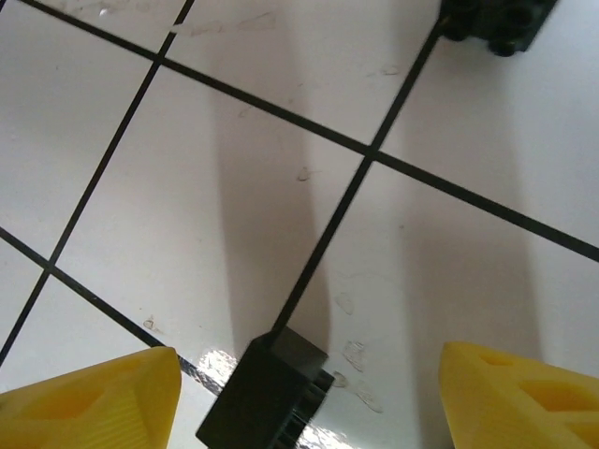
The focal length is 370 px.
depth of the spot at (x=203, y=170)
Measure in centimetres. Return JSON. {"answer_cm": 14.4}
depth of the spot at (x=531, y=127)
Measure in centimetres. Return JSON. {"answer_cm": 11.8}
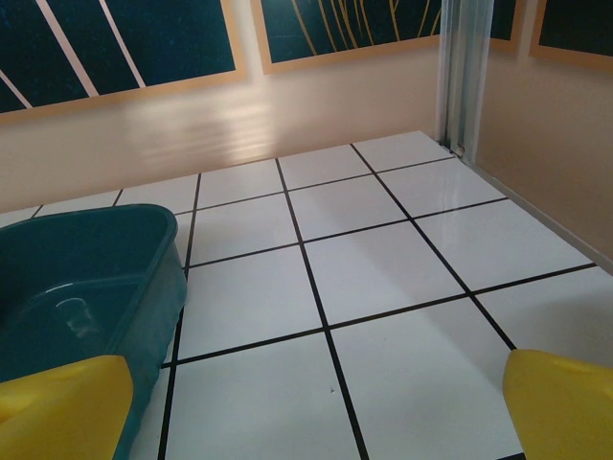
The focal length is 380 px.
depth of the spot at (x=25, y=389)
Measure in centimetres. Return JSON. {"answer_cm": 7.2}
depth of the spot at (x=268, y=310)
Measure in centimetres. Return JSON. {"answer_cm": 26.7}
